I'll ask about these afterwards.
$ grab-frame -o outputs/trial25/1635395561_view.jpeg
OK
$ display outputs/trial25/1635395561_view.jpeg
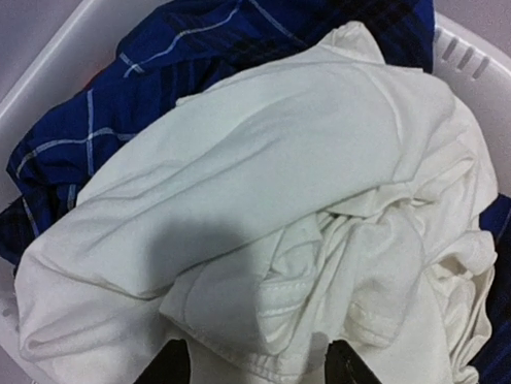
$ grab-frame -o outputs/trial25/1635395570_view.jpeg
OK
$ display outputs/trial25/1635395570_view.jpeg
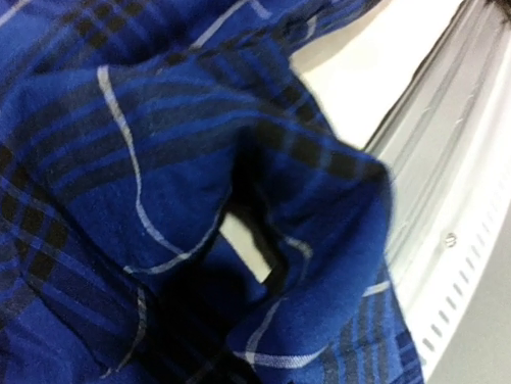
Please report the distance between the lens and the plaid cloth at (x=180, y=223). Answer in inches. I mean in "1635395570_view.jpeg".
4.6 inches
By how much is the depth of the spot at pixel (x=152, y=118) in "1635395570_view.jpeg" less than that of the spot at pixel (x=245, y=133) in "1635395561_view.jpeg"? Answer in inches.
1.0 inches
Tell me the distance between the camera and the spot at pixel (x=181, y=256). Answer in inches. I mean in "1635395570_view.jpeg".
4.8 inches
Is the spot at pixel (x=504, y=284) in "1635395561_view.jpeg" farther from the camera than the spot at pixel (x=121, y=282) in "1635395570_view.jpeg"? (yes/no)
Yes
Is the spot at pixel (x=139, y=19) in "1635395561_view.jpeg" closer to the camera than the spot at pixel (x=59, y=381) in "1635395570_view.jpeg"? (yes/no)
No
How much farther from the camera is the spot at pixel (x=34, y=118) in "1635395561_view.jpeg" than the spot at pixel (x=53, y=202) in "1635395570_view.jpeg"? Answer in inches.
3.5 inches
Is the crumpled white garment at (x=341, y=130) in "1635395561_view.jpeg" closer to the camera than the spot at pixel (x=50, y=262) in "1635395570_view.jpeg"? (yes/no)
No
